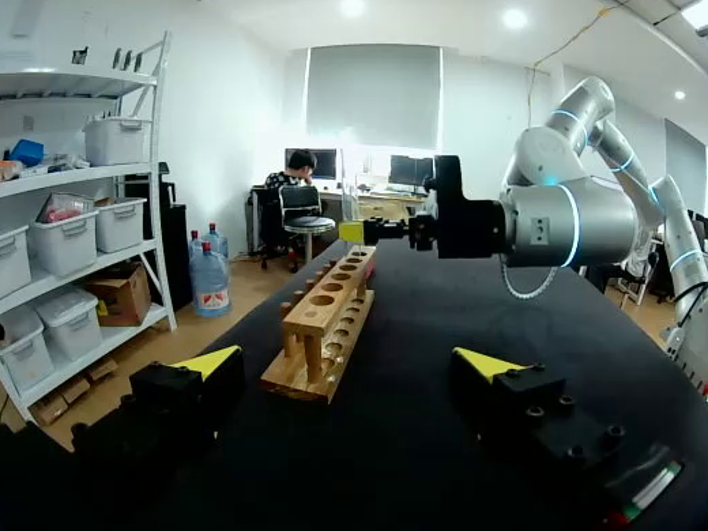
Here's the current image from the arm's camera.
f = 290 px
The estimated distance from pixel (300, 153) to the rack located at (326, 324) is 2.19 m.
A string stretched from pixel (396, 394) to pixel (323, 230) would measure 1.69 m.
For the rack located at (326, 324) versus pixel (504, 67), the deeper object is pixel (504, 67).
